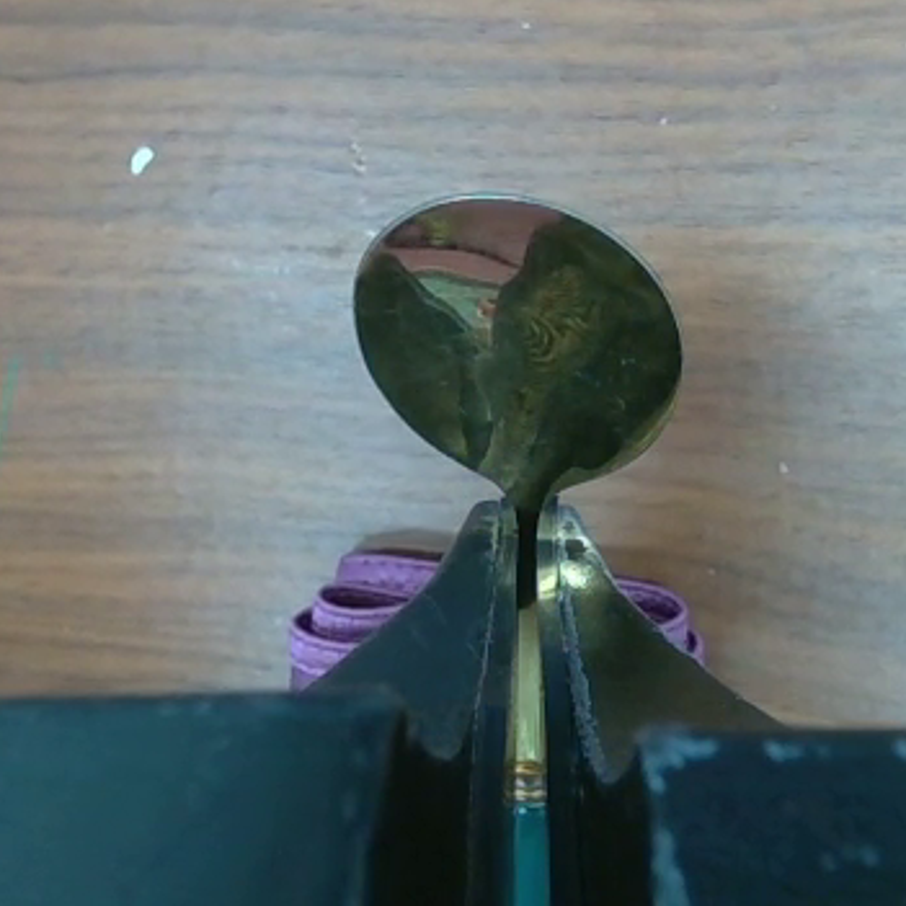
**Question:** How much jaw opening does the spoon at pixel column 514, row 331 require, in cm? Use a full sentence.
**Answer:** Side to side, the width of the spoon at pixel column 514, row 331 is about 4.3 centimeters.

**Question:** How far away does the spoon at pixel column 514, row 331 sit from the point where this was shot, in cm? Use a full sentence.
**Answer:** The distance from the camera to the spoon at pixel column 514, row 331 is 12.3 centimeters.

